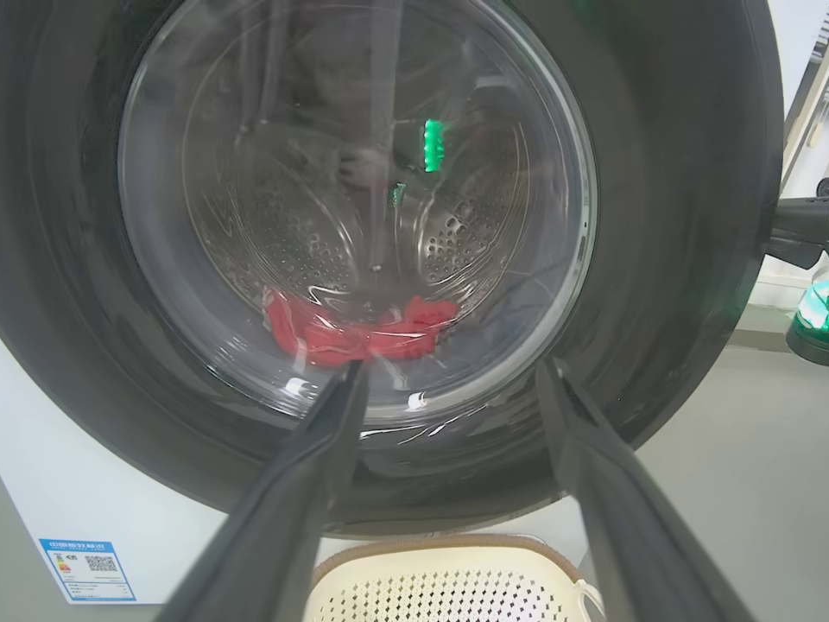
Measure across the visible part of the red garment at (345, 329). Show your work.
Actual size ≈ 14.8 cm
Edge pixels: (270, 325), (436, 335)
Apparent size = √((436 - 270)² + (335 - 325)²) = 166 px
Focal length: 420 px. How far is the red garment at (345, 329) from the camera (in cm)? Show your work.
Distance = focal length · actual size / apparent size = 420 · 14.8 / 166 = 37.4 cm
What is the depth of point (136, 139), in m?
0.254
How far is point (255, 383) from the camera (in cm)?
34.2
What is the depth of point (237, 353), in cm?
34.2
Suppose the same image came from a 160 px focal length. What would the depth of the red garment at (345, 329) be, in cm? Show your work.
Distance = focal length · actual size / apparent size = 160 · 14.8 / 166 = 14.3 cm
